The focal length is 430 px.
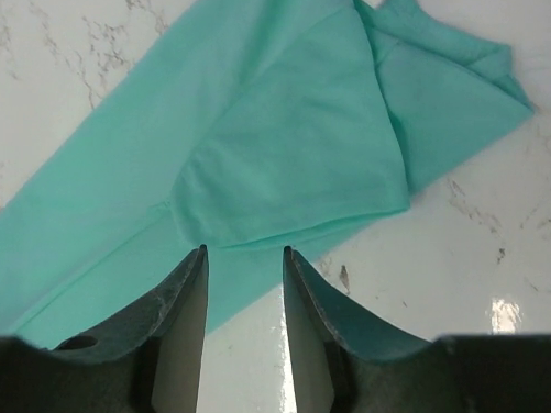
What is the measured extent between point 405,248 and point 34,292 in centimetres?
33.6

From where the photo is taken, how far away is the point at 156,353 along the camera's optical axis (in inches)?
2.69

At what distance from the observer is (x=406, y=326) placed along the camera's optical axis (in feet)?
0.901

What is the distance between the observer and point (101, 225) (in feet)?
1.198

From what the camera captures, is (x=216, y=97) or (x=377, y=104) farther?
(x=216, y=97)

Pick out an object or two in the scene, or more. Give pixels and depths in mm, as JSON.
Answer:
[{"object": "shirt", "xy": [263, 144], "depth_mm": 307}]

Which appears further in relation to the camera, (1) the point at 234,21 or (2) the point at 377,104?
(1) the point at 234,21

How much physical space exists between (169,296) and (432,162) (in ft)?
0.708

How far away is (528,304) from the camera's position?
9.89 inches

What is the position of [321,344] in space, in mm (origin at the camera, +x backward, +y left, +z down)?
(-74, -8, 24)

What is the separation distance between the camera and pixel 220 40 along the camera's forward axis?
0.326m

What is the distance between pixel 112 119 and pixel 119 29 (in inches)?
3.17

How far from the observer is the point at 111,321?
8.6cm

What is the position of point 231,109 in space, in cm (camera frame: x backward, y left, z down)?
(-32.1, 3.3, -7.3)

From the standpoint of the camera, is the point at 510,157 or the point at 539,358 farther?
the point at 510,157

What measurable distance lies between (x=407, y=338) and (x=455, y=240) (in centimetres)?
20.7

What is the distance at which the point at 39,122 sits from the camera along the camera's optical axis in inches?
15.80

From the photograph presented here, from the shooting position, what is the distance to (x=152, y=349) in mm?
69
